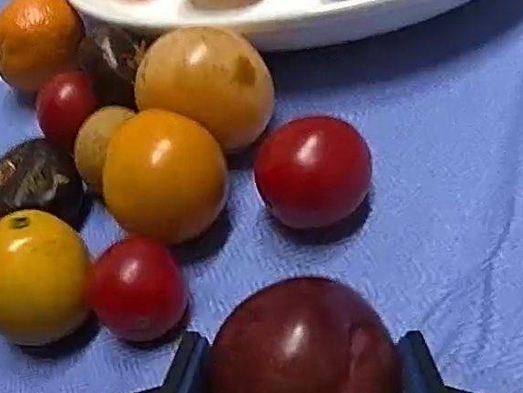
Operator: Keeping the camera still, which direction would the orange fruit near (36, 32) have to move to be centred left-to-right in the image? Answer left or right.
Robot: right
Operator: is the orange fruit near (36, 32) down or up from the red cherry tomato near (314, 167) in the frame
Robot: up
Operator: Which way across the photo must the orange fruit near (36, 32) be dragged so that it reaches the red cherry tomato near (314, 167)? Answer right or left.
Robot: right
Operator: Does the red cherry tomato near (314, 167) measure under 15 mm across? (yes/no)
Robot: No.
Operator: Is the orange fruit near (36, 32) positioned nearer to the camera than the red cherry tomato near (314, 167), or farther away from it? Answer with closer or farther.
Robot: farther
